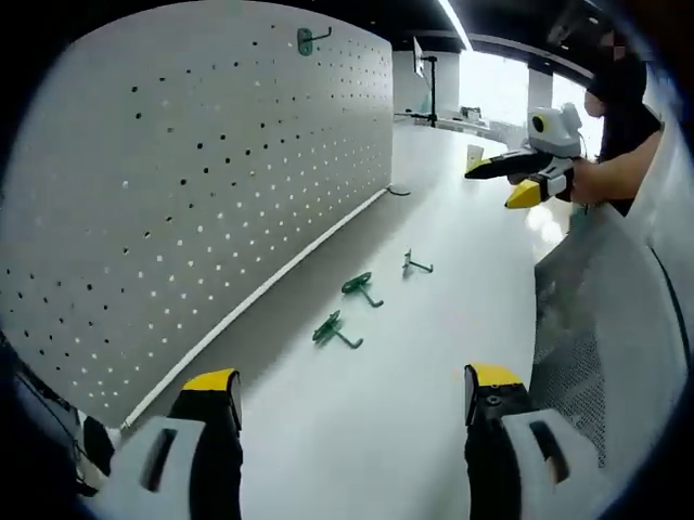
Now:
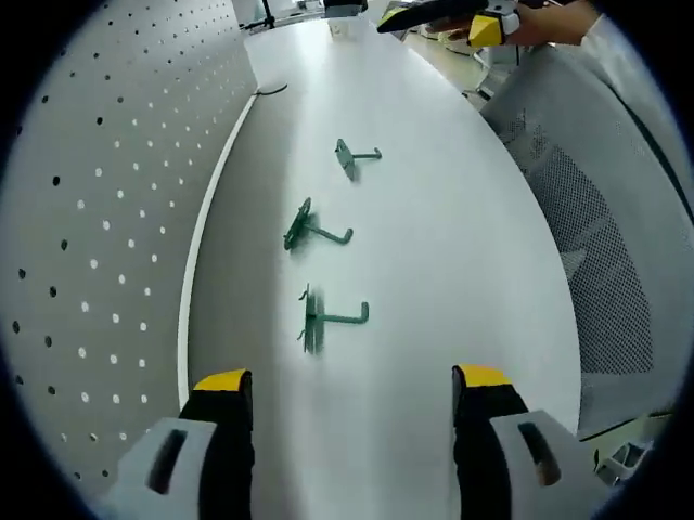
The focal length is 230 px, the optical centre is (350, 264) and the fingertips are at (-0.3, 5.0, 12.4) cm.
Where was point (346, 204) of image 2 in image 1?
[391, 289]
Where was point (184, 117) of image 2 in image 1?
[316, 174]
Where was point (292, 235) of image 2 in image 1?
[349, 286]
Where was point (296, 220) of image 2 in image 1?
[356, 279]
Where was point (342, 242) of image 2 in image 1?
[373, 305]
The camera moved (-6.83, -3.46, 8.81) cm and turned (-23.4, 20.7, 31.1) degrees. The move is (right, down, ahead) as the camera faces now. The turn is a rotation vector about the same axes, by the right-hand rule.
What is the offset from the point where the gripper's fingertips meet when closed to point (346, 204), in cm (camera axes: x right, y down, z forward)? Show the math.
In image 1: (391, 289)
Lens distortion: small
Without the rotation = (391, 289) rotated by (23.4, -20.7, -31.1) degrees = (291, 193)
Disparity in x = 291 − 346 = -55 px
Pixels from centre = 291 − 350 = -59 px
Depth = (focal length × move right − pixels from centre × move ahead) ÷ disparity = (230 × (-6.83) − (-59) × 8.81) ÷ (-55) = (-1570.9 − (-519.79)) ÷ (-55) = -1051.11 ÷ (-55) = 19.1 cm
Right of the camera = (x − centre x) × depth ÷ focal length = (346 − 350) × 19.1 ÷ 230 = -0.3 cm
Down from the camera = (y − centre y) × depth ÷ focal length = (204 − 264) × 19.1 ÷ 230 = -5.0 cm
From the fingertips = (right, down, depth) − fingertips = (-0.3, -5.0, 19.1) − (-0.3, 5.0, 12.4) = (0.0, -10.0, 6.7) cm
Between the fingers? no
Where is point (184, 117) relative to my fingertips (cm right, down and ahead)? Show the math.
In image 1: (316, 174)
Lens distortion: too large to triangulate
Depth by eye ≈ 14.2 cm
Right of the camera ≈ -15.9 cm
Down from the camera ≈ -14.2 cm
From the fingertips = (right, down, depth) − fingertips = (-15.9, -14.2, 14.2) − (-0.3, 5.0, 12.4) = (-15.6, -19.2, 1.8) cm
Between the fingers? no
